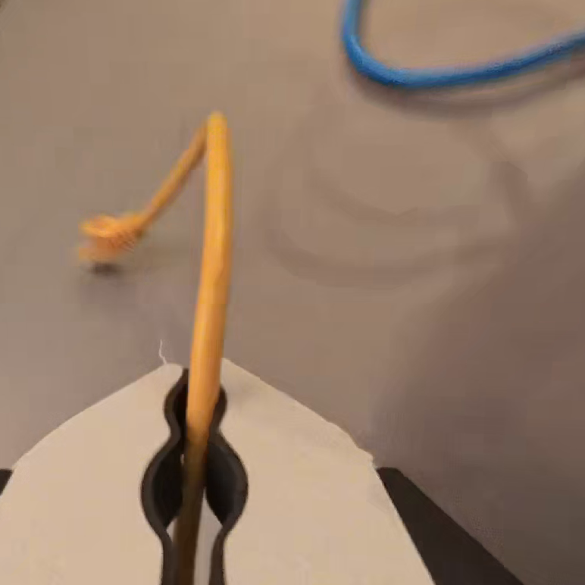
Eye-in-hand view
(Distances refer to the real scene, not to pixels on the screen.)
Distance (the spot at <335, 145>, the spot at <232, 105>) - 52mm
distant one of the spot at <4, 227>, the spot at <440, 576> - the spot at <4, 227>
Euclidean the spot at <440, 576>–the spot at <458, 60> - 212mm
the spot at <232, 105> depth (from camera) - 272mm
